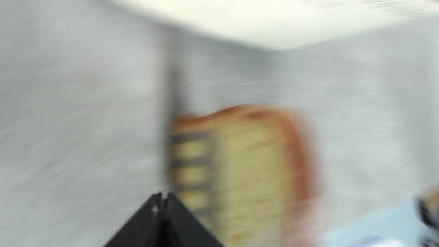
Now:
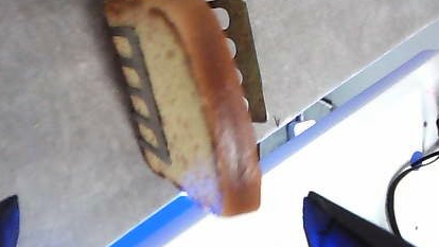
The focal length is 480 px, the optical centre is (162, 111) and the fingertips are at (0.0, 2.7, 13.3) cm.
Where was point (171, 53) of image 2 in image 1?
[261, 144]
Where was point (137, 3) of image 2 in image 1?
[225, 113]
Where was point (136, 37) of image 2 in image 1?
[214, 137]
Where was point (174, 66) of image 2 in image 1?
[261, 152]
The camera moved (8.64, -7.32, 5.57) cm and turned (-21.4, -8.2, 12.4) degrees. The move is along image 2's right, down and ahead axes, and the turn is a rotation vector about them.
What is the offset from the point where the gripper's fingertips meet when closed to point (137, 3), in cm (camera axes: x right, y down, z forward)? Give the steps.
Same point in image 1: (225, 113)
Lens distortion: small
Corrected for the turn = (225, 113) rotated by (21.4, 8.2, -12.4) degrees = (283, -100)
Disparity in x = 283 - 137 = 146 px
Pixels from centre = 283 - 162 = 121 px
Depth = (focal length * move right - pixels from centre * move ahead) / disparity = (480 * 8.64 - 121 * 5.57) / 146 = (4147.2 - 673.97) / 146 = 3473.23 / 146 = 23.8 cm
Right of the camera = (x - centre x) * depth / focal length = (137 - 162) * 23.8 / 480 = -1.2 cm
Down from the camera = (y - centre y) * depth / focal length = (3 - 111) * 23.8 / 480 = -5.4 cm
From the fingertips = (right, down, depth) - fingertips = (-1.2, -5.4, 23.8) - (0.0, 2.7, 13.3) = (-1.2, -8.1, 10.5) cm
Would the fingertips close on that exact spot? no
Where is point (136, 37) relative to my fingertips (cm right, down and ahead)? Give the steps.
Same point in image 1: (214, 137)
Lens distortion: small
Corrected for the turn = (214, 137) rotated by (21.4, 8.2, -12.4) degrees = (275, -70)
Disparity in x = 275 - 136 = 139 px
Pixels from centre = 275 - 162 = 113 px
Depth = (focal length * move right - pixels from centre * move ahead) / disparity = (480 * 8.64 - 113 * 5.57) / 139 = (4147.2 - 629.41) / 139 = 3517.79 / 139 = 25.3 cm
Right of the camera = (x - centre x) * depth / focal length = (136 - 162) * 25.3 / 480 = -1.4 cm
Down from the camera = (y - centre y) * depth / focal length = (37 - 111) * 25.3 / 480 = -3.9 cm
From the fingertips = (right, down, depth) - fingertips = (-1.4, -3.9, 25.3) - (0.0, 2.7, 13.3) = (-1.4, -6.6, 12.0) cm
Would the fingertips close on that exact spot? no
